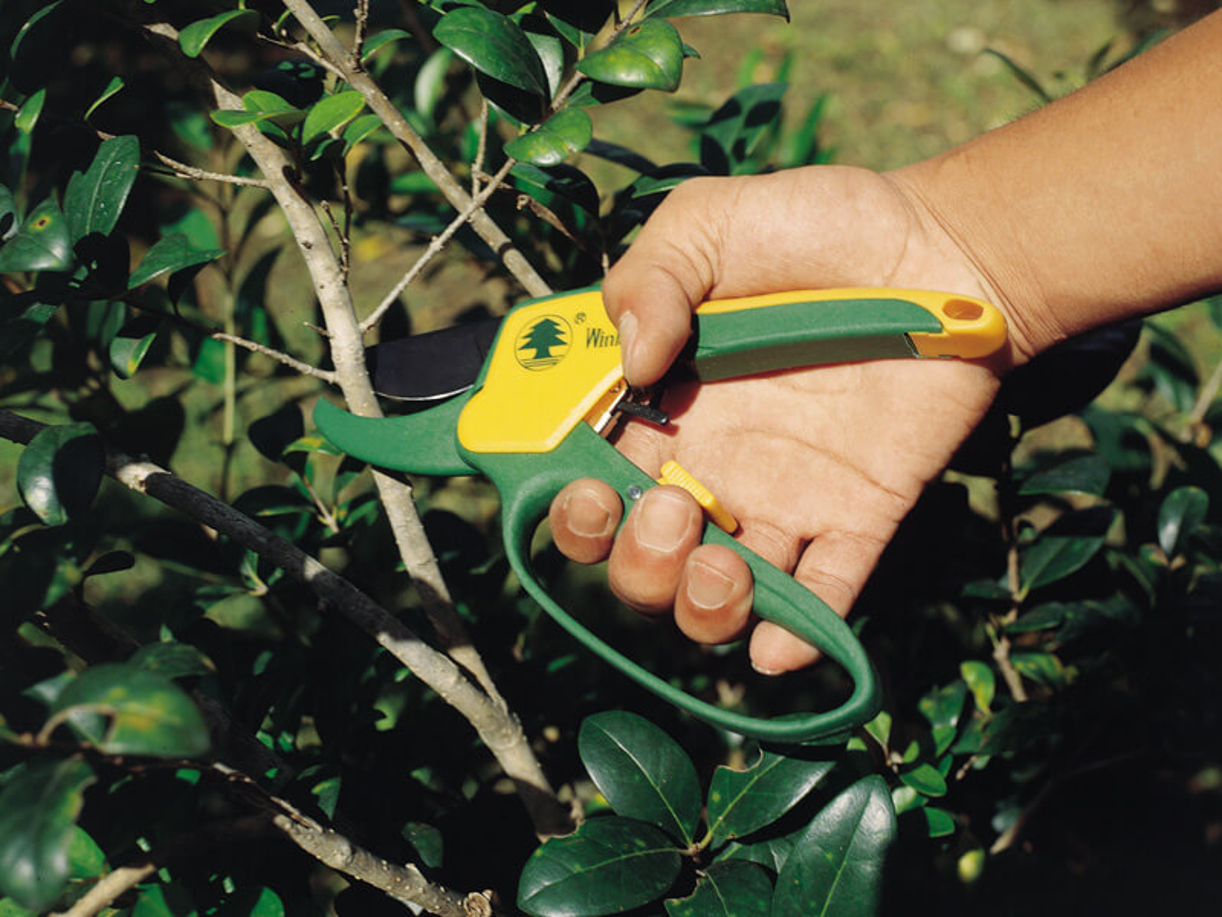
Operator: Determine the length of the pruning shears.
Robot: 20.0 cm
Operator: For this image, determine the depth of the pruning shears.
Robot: 35.8 cm
